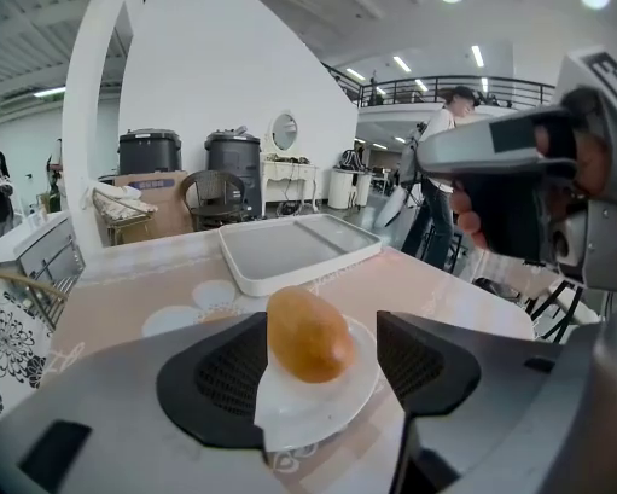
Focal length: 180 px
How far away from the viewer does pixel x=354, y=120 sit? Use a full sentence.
The estimated depth of pixel x=354, y=120 from the camera is 3.17 metres.
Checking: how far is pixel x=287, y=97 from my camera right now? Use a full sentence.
Pixel x=287, y=97 has a depth from the camera of 2.23 metres.
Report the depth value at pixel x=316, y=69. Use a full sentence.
Pixel x=316, y=69 lies at roughly 2.24 metres from the camera.
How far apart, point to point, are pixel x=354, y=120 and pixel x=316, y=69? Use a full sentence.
Taking depth into account, pixel x=354, y=120 and pixel x=316, y=69 are 1.29 metres apart.
